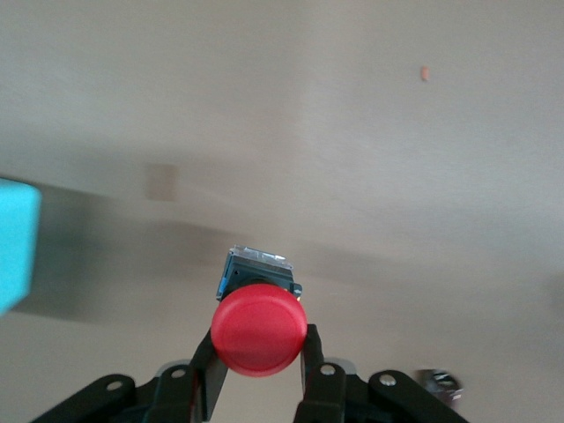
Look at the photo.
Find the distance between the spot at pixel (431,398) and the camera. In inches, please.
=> Approx. 4 in.
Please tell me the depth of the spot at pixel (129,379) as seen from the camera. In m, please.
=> Approx. 0.11 m.
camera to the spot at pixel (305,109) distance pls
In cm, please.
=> Approx. 27 cm.
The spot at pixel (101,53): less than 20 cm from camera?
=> No.
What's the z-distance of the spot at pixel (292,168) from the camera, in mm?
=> Approx. 279 mm.
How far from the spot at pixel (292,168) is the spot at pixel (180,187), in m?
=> Approx. 0.09 m.
